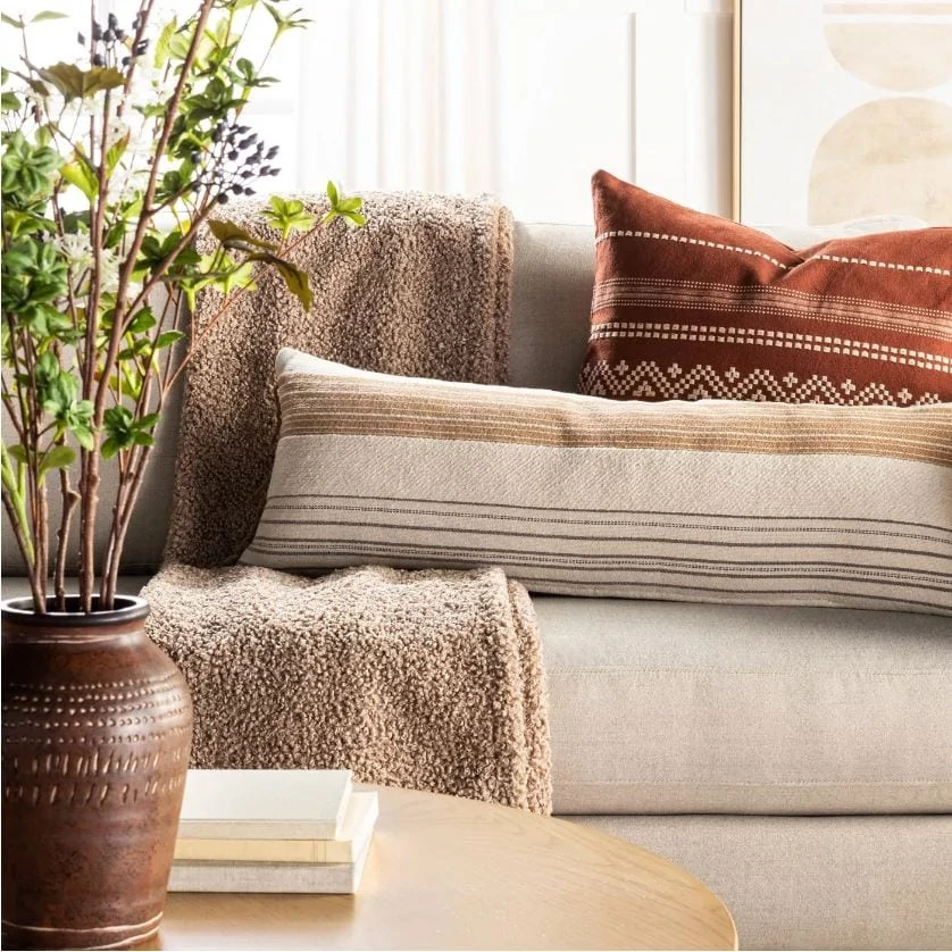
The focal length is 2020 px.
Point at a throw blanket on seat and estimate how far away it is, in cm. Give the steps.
Pixel: (349, 625)
Endpoints: (322, 202), (362, 779)
Size in the image = sqrt((362 - 322)**2 + (779 - 202)**2) = 578 px
Physical size ~ 82.9 cm
Depth = focal length * physical size / size in the image = 2020 * 82.9 / 578 = 289.7 cm
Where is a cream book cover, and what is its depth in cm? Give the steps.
Pixel: (268, 876)
Endpoints: (168, 878), (361, 874)
Size in the image = sqrt((361 - 168)**2 + (878 - 874)**2) = 193 px
Physical size ~ 18.5 cm
Depth = focal length * physical size / size in the image = 2020 * 18.5 / 193 = 193.6 cm
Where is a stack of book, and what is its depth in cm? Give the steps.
Pixel: (273, 832)
Endpoints: (177, 838), (373, 827)
Size in the image = sqrt((373 - 177)**2 + (838 - 827)**2) = 196 px
Physical size ~ 18.9 cm
Depth = focal length * physical size / size in the image = 2020 * 18.9 / 196 = 194.8 cm
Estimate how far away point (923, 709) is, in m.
2.83
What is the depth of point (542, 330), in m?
3.80
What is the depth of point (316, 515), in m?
3.24
